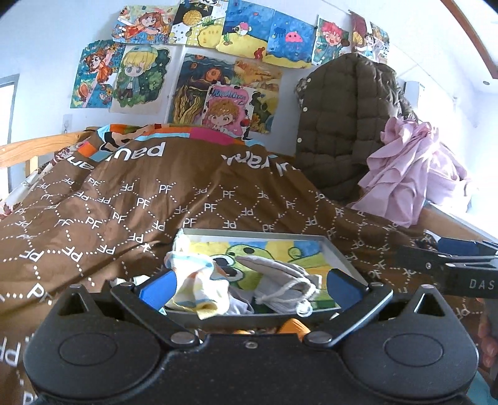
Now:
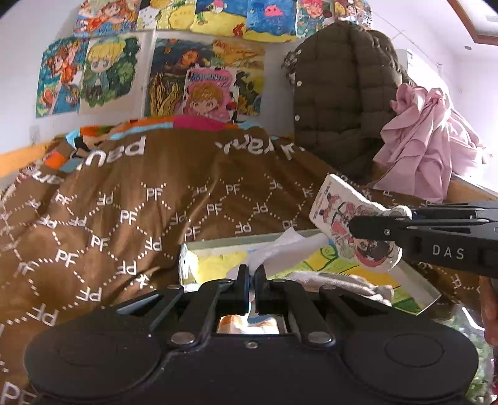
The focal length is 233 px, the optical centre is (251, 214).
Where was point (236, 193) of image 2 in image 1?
[230, 197]
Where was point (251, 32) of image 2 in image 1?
[270, 56]
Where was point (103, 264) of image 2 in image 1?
[119, 232]
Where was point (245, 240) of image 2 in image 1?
[229, 233]
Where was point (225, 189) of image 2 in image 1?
[222, 193]
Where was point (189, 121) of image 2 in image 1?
[203, 134]
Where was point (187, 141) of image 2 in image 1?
[198, 150]
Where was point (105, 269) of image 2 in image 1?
[120, 236]
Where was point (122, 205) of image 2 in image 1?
[140, 193]
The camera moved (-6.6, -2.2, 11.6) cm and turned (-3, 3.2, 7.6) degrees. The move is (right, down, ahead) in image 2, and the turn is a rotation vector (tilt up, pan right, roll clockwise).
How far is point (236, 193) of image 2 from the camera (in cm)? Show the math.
Match in image 1: (230, 197)
Lens distortion: small
Corrected for the turn = (230, 197) rotated by (3, -3.2, -7.6) degrees = (214, 188)
Disparity in x = 214 - 236 = -22 px
Pixels from centre = 214 - 251 = -37 px
Depth = (focal length * move right - pixels from centre * move ahead) / disparity = (233 * (-6.6) - (-37) * 11.6) / (-22) = (-1537.8 - (-429.2)) / (-22) = -1108.6 / (-22) = 50.4 cm
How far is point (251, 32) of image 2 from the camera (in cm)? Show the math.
Match in image 1: (270, 56)
Lens distortion: too large to triangulate
Estimated depth: about 85.3 cm
